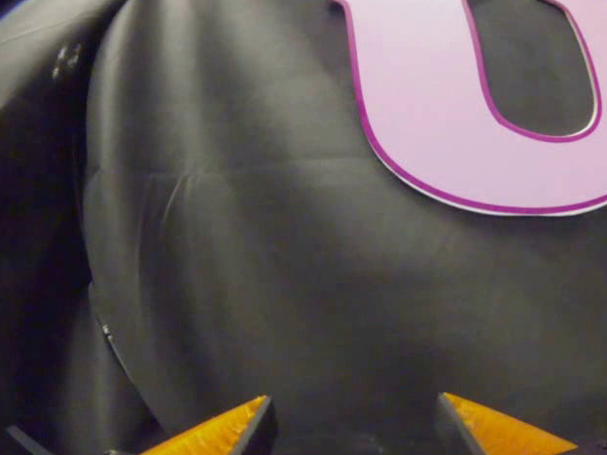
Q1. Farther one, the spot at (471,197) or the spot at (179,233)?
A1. The spot at (179,233).

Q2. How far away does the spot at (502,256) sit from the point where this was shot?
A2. 0.174m.

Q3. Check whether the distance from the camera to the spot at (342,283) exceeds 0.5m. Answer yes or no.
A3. No.

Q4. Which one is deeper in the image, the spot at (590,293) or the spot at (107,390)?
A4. The spot at (107,390).

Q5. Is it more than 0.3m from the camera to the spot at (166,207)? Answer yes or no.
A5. No.

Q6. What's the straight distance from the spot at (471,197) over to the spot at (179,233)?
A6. 0.211m.

